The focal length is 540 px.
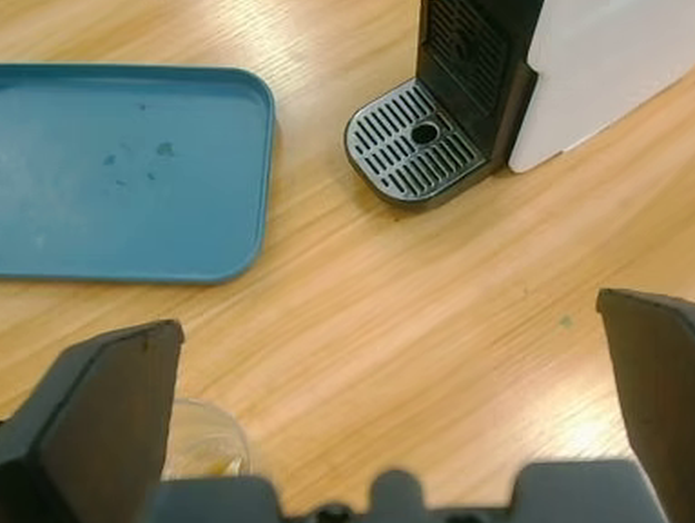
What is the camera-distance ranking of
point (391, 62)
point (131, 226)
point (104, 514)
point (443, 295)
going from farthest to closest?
point (391, 62), point (131, 226), point (443, 295), point (104, 514)

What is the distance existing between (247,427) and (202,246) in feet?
0.425

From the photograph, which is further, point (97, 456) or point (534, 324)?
point (534, 324)

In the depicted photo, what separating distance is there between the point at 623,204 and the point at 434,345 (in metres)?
0.174

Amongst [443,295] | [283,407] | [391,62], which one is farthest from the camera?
[391,62]

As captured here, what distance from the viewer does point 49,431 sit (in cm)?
7.5

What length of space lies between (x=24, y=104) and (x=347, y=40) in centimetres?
24.6

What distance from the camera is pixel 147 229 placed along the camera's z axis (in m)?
0.391

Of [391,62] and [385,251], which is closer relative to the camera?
[385,251]

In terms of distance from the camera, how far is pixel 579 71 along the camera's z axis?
0.323m

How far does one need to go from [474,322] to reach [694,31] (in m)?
0.239

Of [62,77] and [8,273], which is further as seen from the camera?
[62,77]

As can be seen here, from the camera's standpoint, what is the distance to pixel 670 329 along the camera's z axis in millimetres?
88

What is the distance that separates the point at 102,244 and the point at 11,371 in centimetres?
10.0

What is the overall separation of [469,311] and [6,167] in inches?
13.49

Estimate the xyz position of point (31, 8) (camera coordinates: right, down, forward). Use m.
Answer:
(-0.249, -0.196, 0.486)

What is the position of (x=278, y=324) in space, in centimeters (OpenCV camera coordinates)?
(-4.5, 4.1, 35.8)

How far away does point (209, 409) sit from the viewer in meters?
0.328

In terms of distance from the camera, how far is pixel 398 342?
348 millimetres

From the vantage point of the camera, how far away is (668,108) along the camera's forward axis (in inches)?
16.46

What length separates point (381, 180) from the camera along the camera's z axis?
374 mm

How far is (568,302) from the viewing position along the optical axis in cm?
35.3

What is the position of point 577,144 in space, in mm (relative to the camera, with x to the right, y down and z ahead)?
(169, -85, 405)
